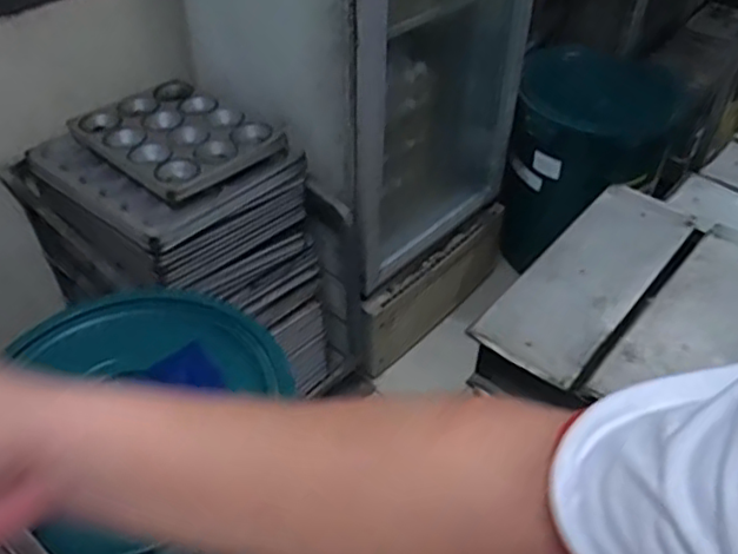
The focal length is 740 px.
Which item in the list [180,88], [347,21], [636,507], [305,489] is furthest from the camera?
[180,88]

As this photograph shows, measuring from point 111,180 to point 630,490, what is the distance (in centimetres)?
127.3

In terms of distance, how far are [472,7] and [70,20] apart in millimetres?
857

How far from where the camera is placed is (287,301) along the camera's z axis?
1.540 metres

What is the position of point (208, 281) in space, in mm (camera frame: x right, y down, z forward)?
(-299, 8, 1393)

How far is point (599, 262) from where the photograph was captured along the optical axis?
0.947 metres

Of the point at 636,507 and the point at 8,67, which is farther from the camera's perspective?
the point at 8,67

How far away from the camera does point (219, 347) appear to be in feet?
3.452

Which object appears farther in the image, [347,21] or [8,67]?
[8,67]

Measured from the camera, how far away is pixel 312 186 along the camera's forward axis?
4.860ft

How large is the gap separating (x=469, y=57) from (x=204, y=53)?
61.2cm

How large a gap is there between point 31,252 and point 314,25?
0.790 metres

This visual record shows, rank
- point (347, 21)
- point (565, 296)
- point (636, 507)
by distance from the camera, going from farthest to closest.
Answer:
point (347, 21)
point (565, 296)
point (636, 507)

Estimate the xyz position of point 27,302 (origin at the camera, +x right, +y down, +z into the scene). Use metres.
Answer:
(-0.725, 0.054, 1.600)

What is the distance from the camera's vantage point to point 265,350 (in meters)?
1.065

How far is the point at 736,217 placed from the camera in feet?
3.444

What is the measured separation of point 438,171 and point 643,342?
1.040m

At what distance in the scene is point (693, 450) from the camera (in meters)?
0.244

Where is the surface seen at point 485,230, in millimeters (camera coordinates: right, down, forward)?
(323, -129, 2034)

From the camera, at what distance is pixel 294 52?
1.406m

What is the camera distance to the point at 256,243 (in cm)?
144.9

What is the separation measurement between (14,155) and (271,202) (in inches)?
21.79

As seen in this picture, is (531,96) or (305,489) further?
(531,96)
